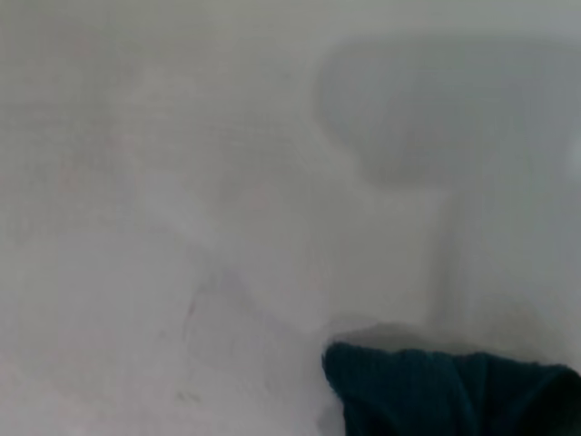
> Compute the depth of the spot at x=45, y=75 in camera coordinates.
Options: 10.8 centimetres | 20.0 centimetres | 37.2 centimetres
20.0 centimetres
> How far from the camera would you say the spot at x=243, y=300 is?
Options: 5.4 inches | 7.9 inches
7.9 inches
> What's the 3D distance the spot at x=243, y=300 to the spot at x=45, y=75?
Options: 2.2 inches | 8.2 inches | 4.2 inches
4.2 inches
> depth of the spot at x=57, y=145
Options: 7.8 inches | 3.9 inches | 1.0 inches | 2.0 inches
7.8 inches
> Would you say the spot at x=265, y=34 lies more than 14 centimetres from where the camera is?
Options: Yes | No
Yes
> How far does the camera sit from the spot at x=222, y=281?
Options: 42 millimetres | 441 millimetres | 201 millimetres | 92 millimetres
201 millimetres
